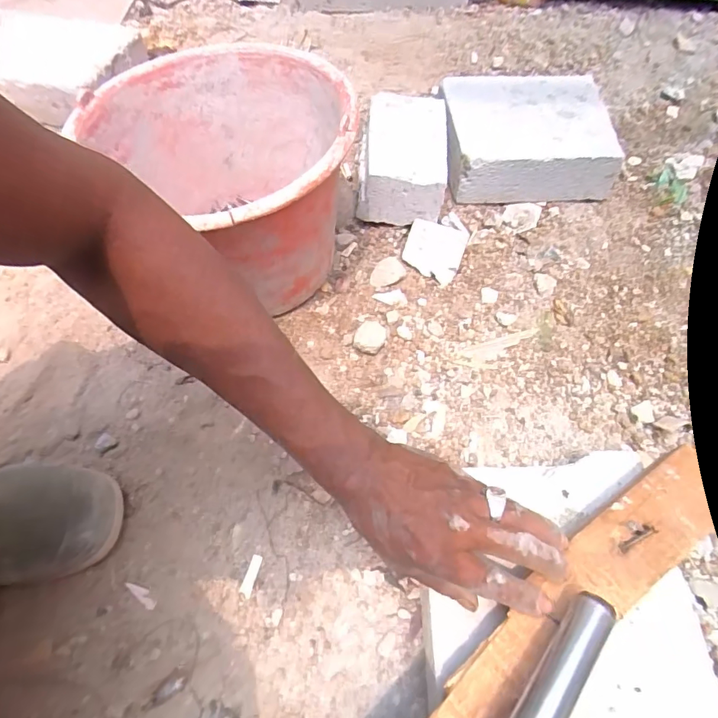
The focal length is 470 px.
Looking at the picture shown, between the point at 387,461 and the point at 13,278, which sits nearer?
the point at 387,461

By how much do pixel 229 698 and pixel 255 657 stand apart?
3.5 centimetres

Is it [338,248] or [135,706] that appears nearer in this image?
[135,706]

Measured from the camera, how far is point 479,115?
63.5 cm

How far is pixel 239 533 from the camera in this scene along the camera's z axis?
458 mm

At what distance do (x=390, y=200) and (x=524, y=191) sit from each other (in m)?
0.194

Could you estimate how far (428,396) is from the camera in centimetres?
52.7

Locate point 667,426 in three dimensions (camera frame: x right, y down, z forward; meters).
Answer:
(0.314, 0.068, 0.481)

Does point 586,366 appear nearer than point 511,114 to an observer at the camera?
Yes

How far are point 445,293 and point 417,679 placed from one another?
405mm

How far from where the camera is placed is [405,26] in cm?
91.0

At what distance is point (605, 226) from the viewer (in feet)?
2.096

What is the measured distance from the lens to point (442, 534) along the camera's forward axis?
0.309 metres

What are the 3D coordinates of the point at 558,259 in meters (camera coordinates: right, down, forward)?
(0.259, -0.130, 0.616)

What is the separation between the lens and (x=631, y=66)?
2.569 ft

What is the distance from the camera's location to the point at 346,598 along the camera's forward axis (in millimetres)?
434

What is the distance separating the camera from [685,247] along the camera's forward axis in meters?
0.614

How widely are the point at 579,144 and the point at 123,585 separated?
711 millimetres

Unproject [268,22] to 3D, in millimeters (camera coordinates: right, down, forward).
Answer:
(-185, -689, 968)

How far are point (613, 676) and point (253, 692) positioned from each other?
282 millimetres

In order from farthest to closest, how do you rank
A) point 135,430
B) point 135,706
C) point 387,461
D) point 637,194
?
1. point 637,194
2. point 135,430
3. point 135,706
4. point 387,461

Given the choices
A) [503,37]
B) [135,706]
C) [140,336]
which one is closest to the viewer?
[140,336]

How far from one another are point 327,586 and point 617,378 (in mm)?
379
